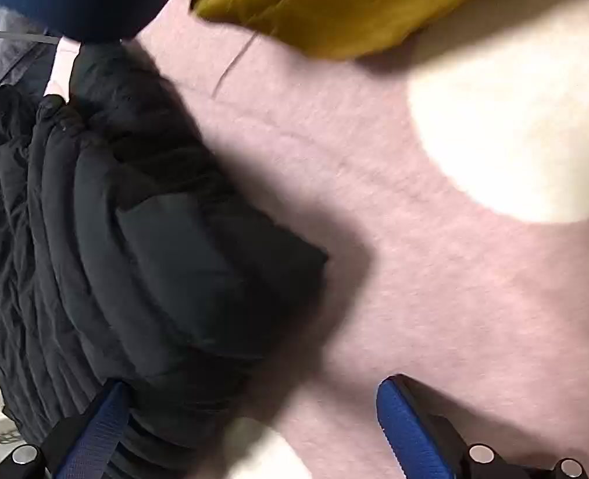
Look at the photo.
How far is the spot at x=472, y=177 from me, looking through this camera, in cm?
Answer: From the lens, the spot at x=472, y=177 is about 8.0 centimeters away.
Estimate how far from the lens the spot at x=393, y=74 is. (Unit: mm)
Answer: The camera is separated from the spot at x=393, y=74 by 91 millimeters.
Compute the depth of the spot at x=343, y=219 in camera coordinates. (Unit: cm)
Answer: The spot at x=343, y=219 lies at roughly 10.7 centimeters from the camera.
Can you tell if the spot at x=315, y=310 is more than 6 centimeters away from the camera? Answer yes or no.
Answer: yes
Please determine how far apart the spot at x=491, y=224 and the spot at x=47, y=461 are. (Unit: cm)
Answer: A straight line from the spot at x=491, y=224 to the spot at x=47, y=461 would be 12.2 centimeters long.
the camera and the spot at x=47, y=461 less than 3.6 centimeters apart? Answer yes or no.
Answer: no
